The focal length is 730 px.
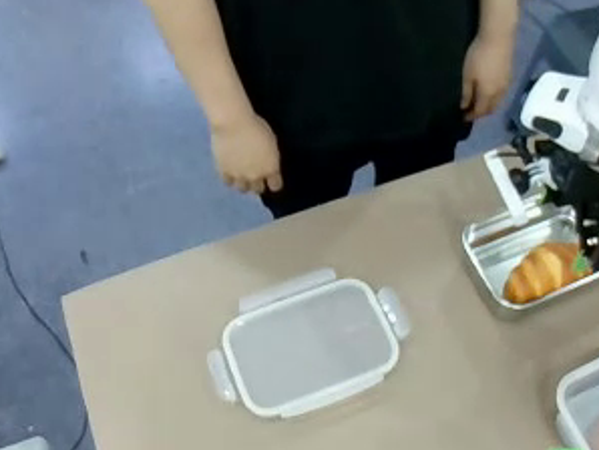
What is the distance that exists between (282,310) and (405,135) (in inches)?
11.92

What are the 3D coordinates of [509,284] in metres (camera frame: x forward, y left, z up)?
(0.828, -0.246, -0.068)

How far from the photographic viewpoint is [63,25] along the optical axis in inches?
100.60

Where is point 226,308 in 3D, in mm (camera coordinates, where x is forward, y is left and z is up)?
(866, 88, -99)

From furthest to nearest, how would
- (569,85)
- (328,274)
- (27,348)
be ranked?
(27,348), (328,274), (569,85)

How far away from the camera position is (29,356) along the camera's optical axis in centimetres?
182.7

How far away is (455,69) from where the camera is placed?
0.923m

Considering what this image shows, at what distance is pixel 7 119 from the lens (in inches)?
91.05

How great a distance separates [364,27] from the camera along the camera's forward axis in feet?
2.686

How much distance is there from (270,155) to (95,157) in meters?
1.468

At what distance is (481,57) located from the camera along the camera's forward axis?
91.7 centimetres

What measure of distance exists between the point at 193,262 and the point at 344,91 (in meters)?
0.281

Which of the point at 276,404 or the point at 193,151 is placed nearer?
the point at 276,404

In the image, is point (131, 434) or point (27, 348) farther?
point (27, 348)

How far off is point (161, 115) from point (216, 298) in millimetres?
1475

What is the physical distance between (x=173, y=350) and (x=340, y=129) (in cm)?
34.6

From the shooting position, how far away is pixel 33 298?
192.3 centimetres

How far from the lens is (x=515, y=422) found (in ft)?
2.507

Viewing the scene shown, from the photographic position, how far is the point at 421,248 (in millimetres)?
895

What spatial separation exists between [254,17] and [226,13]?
1.36 inches

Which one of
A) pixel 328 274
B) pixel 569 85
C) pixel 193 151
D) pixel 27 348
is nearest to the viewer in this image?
pixel 569 85

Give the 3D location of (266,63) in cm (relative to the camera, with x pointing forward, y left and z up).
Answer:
(85.2, 4.0, 19.2)

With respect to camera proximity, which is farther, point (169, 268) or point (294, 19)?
point (169, 268)
